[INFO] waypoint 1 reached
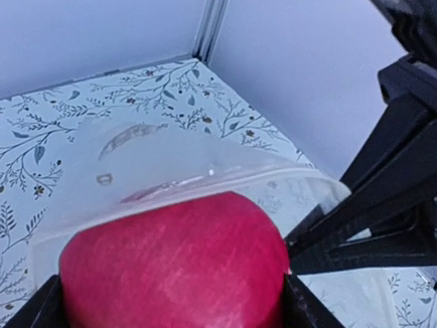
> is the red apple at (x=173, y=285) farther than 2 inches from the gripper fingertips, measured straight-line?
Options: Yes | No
No
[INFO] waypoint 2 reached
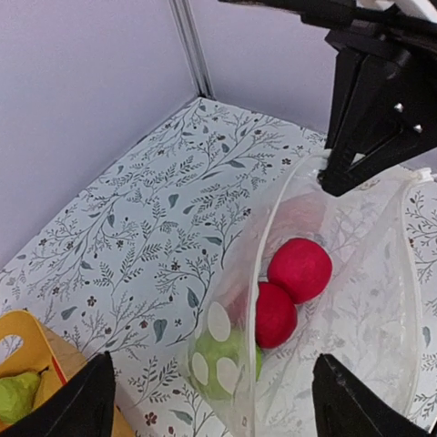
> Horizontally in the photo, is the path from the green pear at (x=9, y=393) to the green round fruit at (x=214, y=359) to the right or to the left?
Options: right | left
right
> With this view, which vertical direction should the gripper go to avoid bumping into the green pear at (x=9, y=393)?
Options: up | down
up
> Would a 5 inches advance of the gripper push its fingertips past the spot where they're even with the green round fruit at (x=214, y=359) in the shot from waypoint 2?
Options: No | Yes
Yes
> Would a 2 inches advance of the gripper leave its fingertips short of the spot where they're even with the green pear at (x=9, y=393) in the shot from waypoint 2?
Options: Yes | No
Yes
